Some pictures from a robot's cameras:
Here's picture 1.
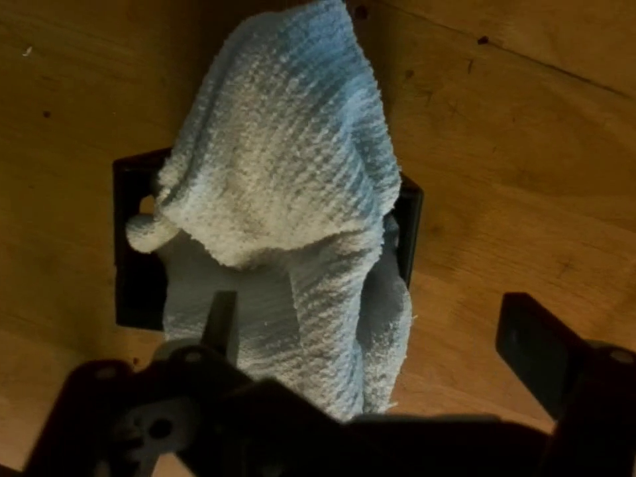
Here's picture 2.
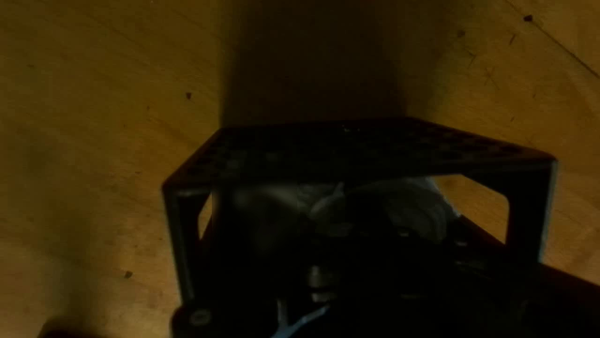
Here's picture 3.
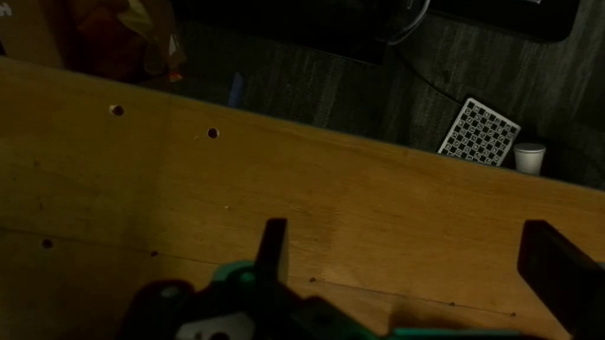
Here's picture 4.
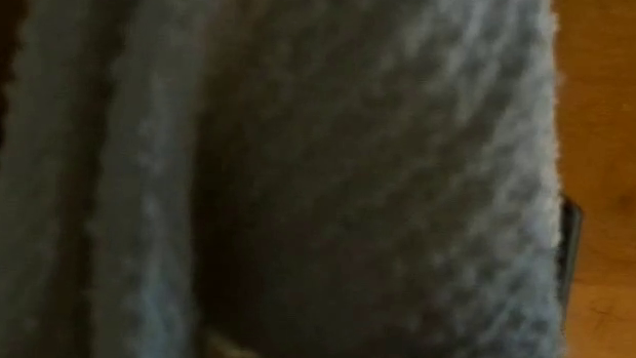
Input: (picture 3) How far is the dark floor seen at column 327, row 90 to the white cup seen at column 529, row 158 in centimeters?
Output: Approximately 66 centimeters
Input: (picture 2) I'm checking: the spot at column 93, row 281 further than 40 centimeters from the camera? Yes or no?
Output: No
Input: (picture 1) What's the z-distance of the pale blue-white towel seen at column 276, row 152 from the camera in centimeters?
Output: Approximately 18 centimeters
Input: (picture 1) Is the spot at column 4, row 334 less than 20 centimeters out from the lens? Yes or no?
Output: No
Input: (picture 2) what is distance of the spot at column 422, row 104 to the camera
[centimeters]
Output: Approximately 24 centimeters
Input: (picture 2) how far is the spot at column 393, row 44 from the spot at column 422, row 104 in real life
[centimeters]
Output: Approximately 5 centimeters
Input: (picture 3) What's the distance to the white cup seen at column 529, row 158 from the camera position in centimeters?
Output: Approximately 132 centimeters
